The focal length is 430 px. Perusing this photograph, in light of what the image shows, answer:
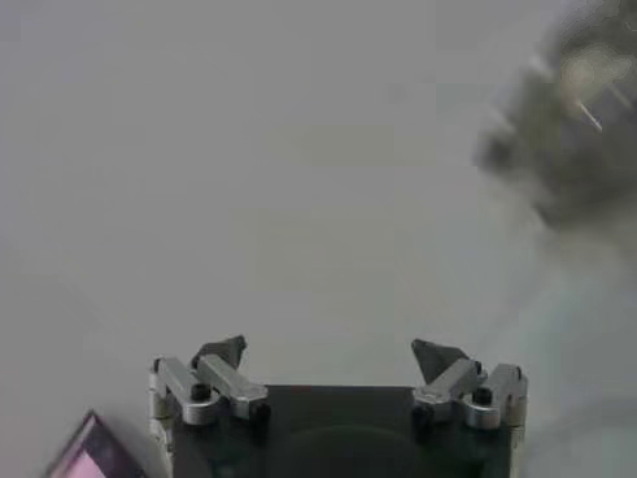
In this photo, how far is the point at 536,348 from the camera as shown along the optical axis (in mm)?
542

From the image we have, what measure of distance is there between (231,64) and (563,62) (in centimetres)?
46.5

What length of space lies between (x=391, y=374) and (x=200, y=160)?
18.41 inches

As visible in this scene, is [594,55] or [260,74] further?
[260,74]

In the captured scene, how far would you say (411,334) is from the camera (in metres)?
0.681

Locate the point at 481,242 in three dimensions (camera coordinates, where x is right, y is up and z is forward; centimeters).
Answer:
(24.9, -0.5, 65.4)

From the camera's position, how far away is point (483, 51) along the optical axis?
0.625 meters

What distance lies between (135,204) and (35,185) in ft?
0.634

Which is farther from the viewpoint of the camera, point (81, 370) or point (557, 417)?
point (81, 370)

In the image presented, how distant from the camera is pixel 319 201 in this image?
0.682m

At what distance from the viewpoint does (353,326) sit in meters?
0.695

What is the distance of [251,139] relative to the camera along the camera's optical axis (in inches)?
26.95

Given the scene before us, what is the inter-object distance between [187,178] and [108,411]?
18.09 inches

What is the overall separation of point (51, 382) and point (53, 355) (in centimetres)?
5.5

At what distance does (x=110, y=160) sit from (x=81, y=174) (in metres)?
0.063

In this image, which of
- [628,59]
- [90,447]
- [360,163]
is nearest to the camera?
[628,59]

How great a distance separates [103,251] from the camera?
0.745 meters

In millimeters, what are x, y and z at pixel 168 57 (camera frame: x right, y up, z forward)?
(-244, 292, 686)

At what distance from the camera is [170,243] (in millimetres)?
726

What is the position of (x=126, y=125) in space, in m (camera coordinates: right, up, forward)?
(-0.323, 0.190, 0.710)

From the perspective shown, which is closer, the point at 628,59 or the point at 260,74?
the point at 628,59

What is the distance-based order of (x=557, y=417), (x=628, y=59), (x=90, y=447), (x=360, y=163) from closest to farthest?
(x=628, y=59)
(x=557, y=417)
(x=360, y=163)
(x=90, y=447)

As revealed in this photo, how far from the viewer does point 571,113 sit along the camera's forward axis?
0.438 meters
